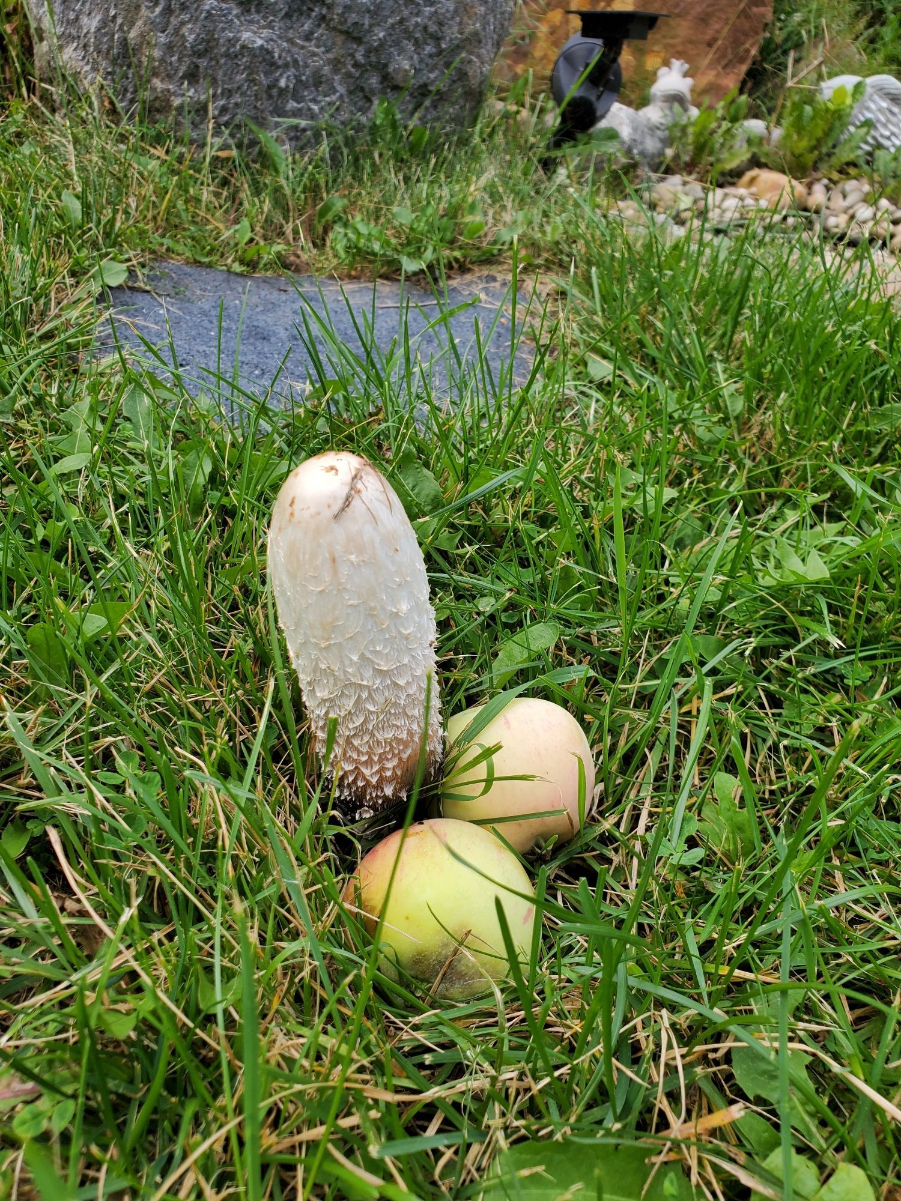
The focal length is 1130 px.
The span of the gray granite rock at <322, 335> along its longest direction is 39 centimeters.
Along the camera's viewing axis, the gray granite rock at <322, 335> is 104 centimeters out.
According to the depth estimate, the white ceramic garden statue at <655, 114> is 172 centimeters from the camera.
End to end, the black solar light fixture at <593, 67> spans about 19 centimeters.
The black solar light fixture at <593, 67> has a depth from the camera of 144 centimeters.
